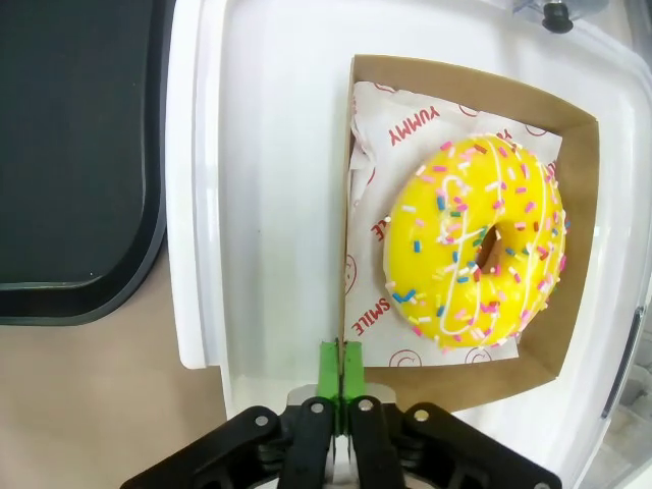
depth at the yellow donut at (433, 229) (cm) ... 12.7
the point at (485, 344) camera distance (cm) ... 14.5
camera depth of the cardboard square at (457, 84) (cm) ... 12.9
depth reading for the black tray at (82, 153) (cm) ... 13.0
viewer distance to the point at (156, 306) (cm) ... 15.0
